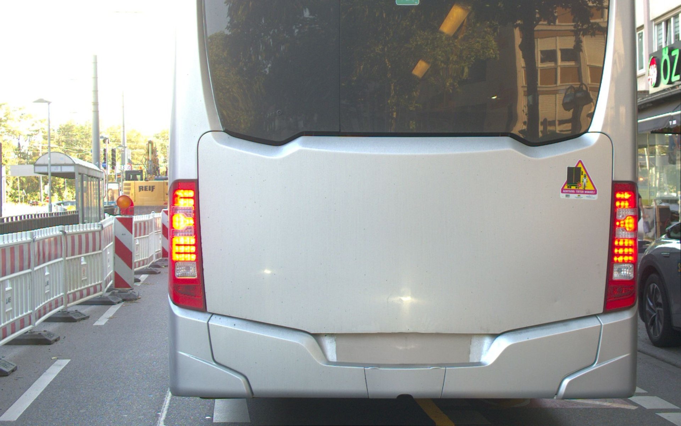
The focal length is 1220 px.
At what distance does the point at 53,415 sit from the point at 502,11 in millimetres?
4182

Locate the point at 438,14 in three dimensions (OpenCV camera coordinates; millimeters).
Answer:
(519, -998, 6296)

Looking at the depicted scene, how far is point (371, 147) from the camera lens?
6273 mm

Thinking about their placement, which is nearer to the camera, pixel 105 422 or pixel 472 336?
pixel 472 336

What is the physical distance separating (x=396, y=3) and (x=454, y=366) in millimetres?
1889

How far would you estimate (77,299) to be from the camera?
14487 millimetres

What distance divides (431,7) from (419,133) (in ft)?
2.14

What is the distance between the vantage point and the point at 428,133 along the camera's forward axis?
248 inches

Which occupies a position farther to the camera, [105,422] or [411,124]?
[105,422]

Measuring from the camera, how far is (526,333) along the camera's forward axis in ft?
20.6

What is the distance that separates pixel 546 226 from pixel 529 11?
3.63 ft

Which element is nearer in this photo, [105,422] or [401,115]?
[401,115]

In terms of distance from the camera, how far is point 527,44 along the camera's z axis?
247 inches

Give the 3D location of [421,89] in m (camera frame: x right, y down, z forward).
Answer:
(0.44, -0.62, 6.33)

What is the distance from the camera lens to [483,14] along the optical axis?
20.7 ft

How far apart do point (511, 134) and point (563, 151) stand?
288mm

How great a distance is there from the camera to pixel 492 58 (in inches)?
245

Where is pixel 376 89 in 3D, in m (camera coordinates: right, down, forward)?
(0.20, -0.61, 6.27)

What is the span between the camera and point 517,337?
625 centimetres

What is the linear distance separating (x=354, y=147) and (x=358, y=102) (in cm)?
23

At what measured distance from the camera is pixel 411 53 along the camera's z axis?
20.4ft
